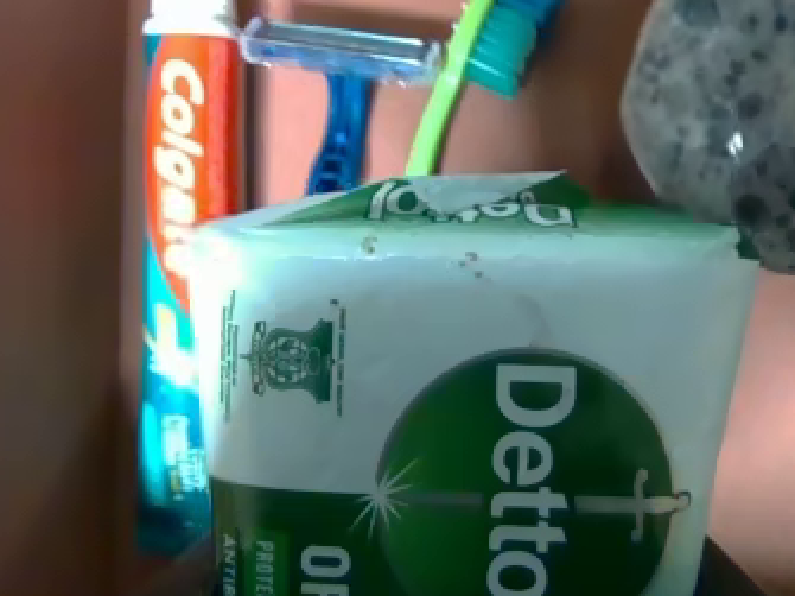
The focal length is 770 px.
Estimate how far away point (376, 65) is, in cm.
16.4
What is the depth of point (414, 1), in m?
0.179
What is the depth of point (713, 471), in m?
0.073
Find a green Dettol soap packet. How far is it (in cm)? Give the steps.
Pixel: (473, 331)
Endpoints: (210, 454), (715, 454)
Apparent size = 715 - 210 = 505 px
Physical size: about 4.7 cm
Distance = focal length * physical size / apparent size = 770 * 4.7 / 505 = 7.2 cm
